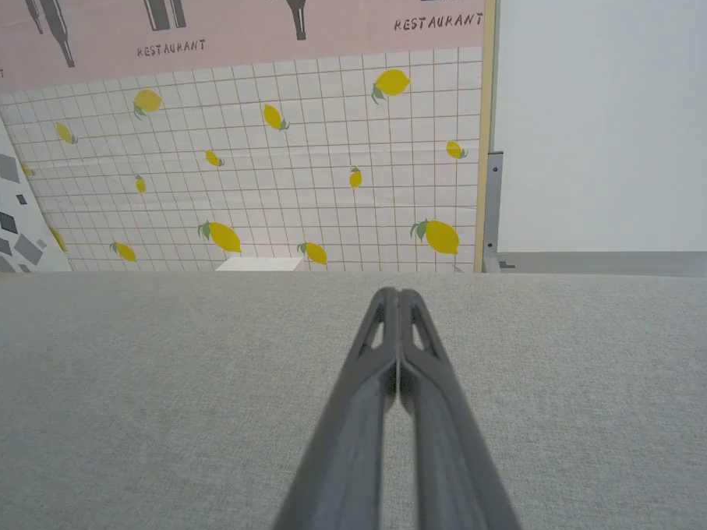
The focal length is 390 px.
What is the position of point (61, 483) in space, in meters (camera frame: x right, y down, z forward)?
(-0.181, 0.136, 0.247)

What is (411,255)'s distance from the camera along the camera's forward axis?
97.8 cm

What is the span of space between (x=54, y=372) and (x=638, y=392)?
0.465 m

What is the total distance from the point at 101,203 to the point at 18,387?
0.946m

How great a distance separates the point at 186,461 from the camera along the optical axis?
0.821 ft

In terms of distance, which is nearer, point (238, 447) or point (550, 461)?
point (550, 461)

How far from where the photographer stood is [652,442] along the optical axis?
0.215 m

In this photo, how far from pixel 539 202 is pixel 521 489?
960mm

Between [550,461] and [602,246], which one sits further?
[602,246]

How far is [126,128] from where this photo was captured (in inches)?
39.57

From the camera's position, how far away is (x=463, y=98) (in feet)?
2.592

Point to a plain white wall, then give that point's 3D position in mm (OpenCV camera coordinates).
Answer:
(679, 117), at (781, -355, 848)

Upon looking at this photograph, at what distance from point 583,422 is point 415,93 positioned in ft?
2.428

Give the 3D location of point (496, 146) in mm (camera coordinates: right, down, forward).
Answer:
(374, -307, 977)

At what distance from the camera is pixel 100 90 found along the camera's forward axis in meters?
0.975

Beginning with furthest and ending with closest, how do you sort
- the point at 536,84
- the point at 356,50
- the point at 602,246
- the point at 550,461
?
1. the point at 602,246
2. the point at 536,84
3. the point at 356,50
4. the point at 550,461

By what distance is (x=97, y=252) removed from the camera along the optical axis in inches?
48.36

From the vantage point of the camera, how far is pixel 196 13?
0.844 m
